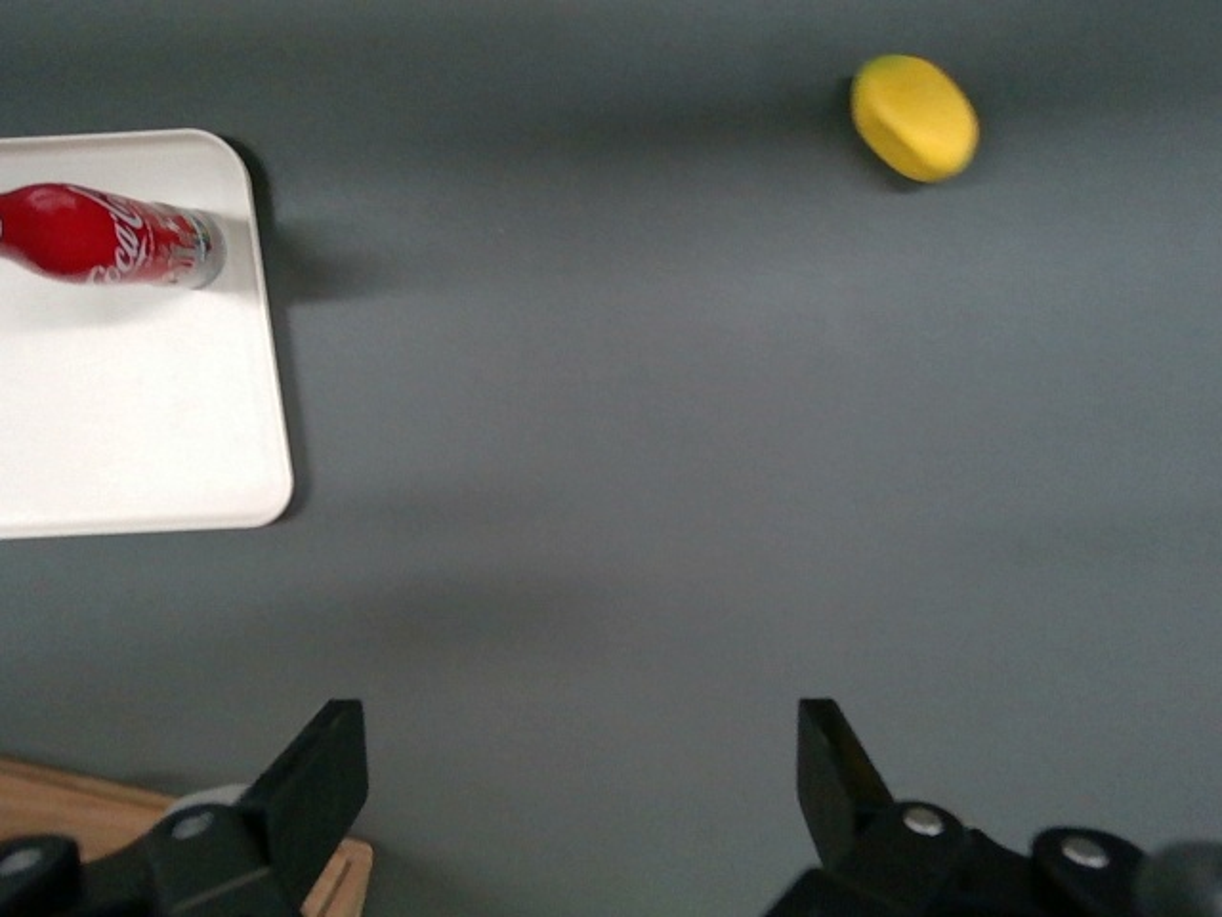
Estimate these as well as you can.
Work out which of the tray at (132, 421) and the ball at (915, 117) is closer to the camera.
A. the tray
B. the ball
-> B.
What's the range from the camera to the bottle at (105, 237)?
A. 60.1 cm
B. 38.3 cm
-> B.
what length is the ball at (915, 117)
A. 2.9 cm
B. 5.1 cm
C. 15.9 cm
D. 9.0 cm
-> D.
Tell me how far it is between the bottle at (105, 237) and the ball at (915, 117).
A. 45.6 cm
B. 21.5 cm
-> A.
